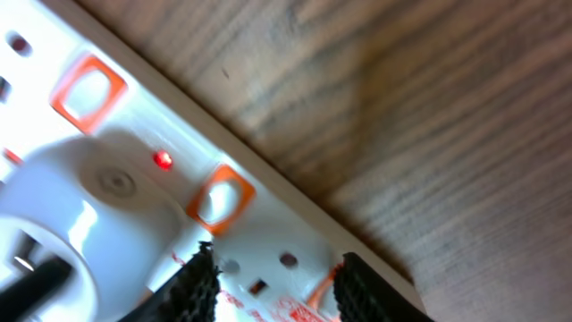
Query: Compute the depth of the surface at x=349, y=206 in camera coordinates.
[A] 4.6 inches
[B] 8.0 inches
Result: A
Query: Compute the depth of the surface at x=208, y=189 in camera coordinates.
[A] 3.8 inches
[B] 6.6 inches
Result: A
Query: Compute the depth of the surface at x=407, y=82 in camera coordinates.
[A] 3.8 inches
[B] 5.6 inches
[C] 8.3 inches
[D] 2.6 inches
Result: A
Query: Compute the depth of the surface at x=306, y=162 in camera coordinates.
[A] 2.1 inches
[B] 4.4 inches
[C] 0.4 inches
[D] 1.0 inches
Result: B
